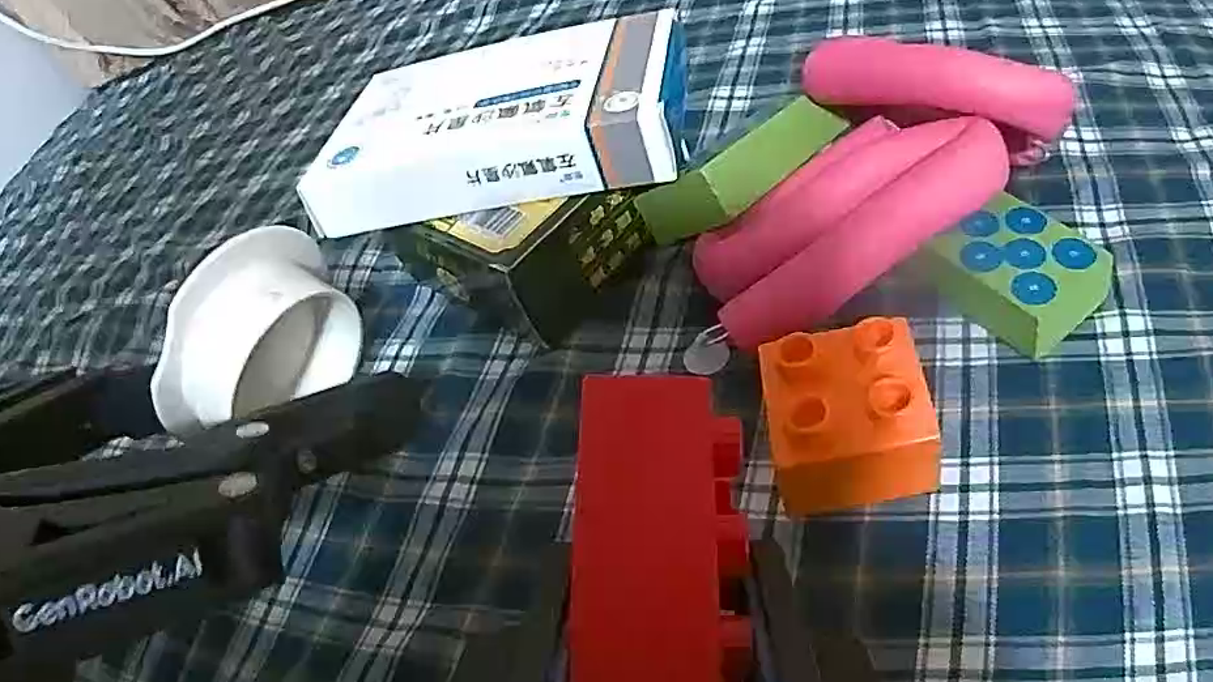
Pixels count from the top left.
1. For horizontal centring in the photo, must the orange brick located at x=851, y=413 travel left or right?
Left
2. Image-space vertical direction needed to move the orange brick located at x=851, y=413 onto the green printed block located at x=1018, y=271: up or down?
Up
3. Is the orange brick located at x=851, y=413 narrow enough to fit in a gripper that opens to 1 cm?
No
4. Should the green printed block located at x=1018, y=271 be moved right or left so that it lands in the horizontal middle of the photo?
Left
